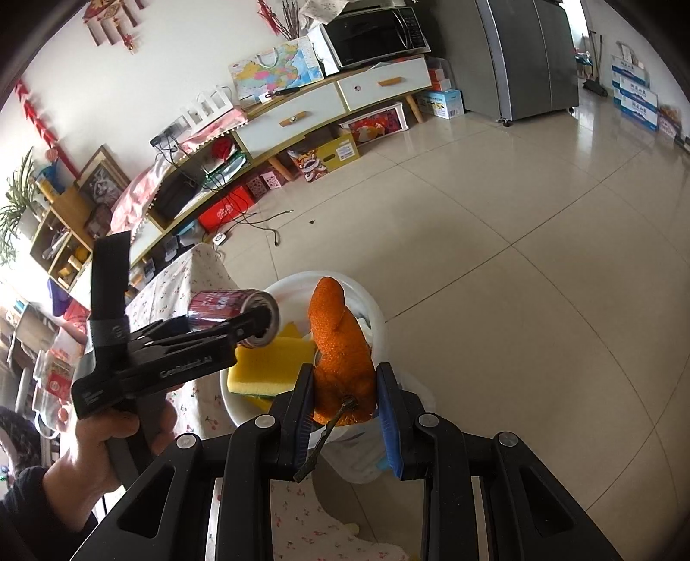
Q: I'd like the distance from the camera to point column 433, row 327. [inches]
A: 21.0in.
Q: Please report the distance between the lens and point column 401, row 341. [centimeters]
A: 54.1cm.
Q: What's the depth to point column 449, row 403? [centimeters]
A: 44.0cm.
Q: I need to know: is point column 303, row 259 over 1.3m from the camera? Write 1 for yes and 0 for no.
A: 0
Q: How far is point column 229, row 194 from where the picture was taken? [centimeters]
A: 108.9cm.
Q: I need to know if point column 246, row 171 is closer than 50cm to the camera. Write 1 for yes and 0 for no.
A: 0
